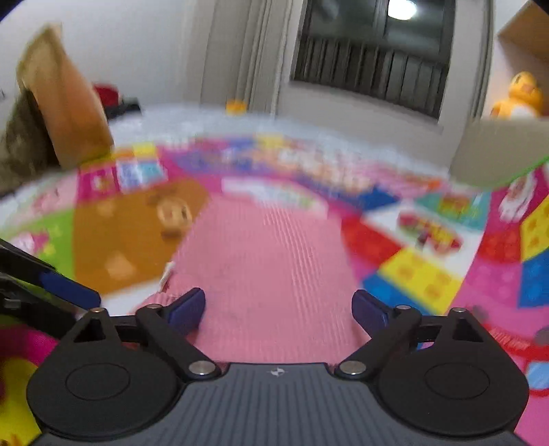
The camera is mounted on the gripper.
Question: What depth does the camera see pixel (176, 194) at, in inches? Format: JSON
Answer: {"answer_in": 13.3}

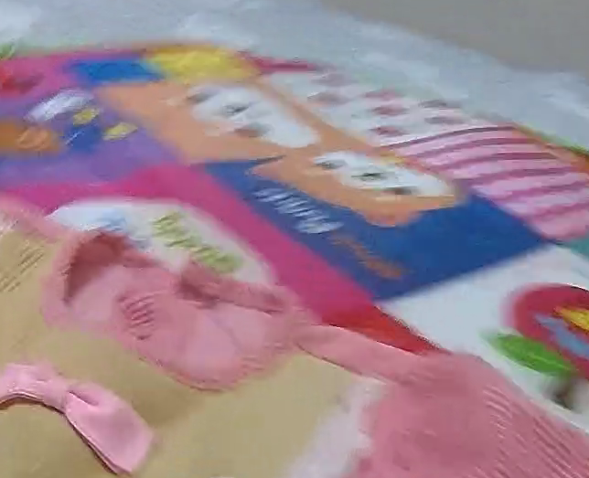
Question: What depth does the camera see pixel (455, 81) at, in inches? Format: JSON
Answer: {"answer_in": 35.1}

